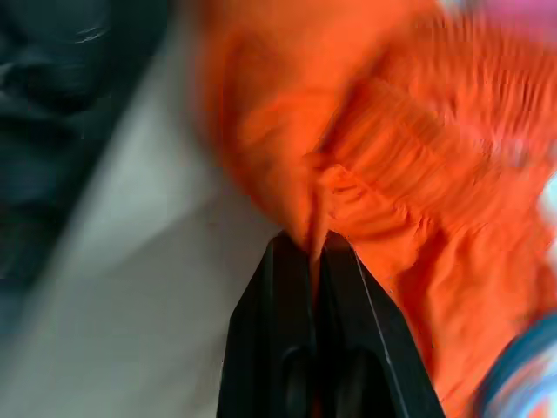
Input: i need the depth for the spot at 390,269
(in m) Digits only.
Output: 0.116
Input: i need the depth for the spot at 262,106
(in m) Digits only.
Output: 0.082
Input: i need the depth for the spot at 303,264
(in m) Digits only.
Output: 0.070
Input: i need the depth for the spot at 231,387
(in m) Digits only.
Output: 0.057
